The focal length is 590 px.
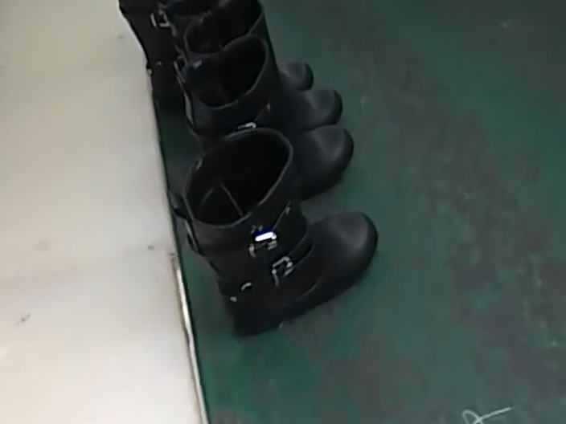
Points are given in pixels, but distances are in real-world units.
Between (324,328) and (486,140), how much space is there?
34.8 centimetres

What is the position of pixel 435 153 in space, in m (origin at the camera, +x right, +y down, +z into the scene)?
(0.171, -0.065, 0.665)

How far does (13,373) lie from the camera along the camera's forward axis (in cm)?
47.4

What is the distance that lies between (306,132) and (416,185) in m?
0.14

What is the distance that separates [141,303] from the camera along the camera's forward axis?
0.51m

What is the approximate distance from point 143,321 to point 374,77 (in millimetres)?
465

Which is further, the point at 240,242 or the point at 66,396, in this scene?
the point at 66,396

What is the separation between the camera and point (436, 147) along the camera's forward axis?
0.67 m

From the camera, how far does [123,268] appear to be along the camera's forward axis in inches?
20.92

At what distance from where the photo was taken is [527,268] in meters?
0.55

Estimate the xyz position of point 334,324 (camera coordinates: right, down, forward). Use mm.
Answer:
(47, 102, 534)

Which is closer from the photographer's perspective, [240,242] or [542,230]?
[240,242]

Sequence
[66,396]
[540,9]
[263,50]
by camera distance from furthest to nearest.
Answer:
[540,9] → [263,50] → [66,396]

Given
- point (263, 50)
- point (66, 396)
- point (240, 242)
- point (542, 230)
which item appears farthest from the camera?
point (542, 230)

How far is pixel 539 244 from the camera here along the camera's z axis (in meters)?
0.57

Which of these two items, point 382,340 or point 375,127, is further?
point 375,127

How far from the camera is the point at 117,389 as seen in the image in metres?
0.46

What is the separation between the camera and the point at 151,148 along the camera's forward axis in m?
0.71

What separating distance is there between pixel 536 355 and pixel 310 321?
19.2 centimetres

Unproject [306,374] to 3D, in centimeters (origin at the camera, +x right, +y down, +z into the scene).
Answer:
(2.0, 13.8, 50.2)

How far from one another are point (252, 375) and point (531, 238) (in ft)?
0.99

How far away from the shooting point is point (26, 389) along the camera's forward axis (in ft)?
1.52

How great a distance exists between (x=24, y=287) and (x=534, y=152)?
0.56m
